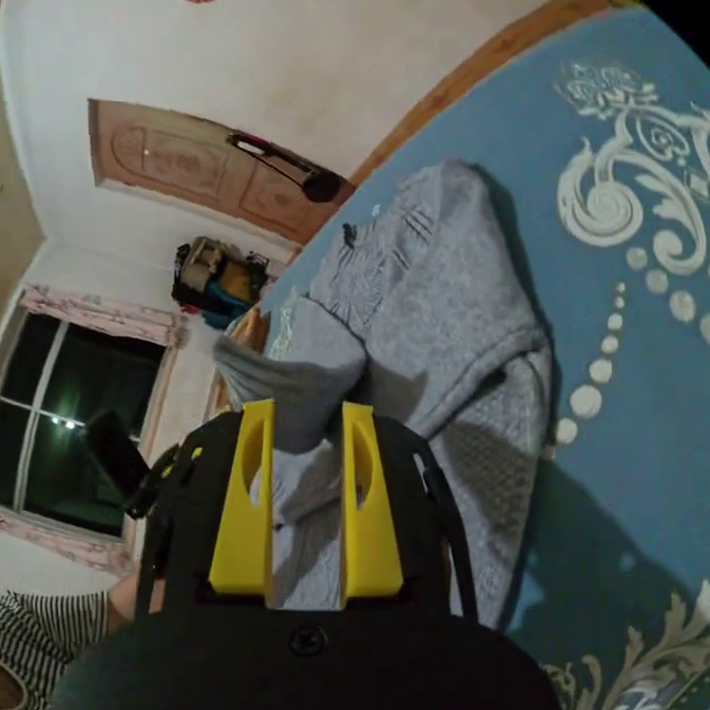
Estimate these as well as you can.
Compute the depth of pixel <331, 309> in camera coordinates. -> ~60.1 centimeters
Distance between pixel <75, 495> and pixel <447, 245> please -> ~507.7 centimeters
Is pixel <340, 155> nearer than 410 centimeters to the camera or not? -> yes
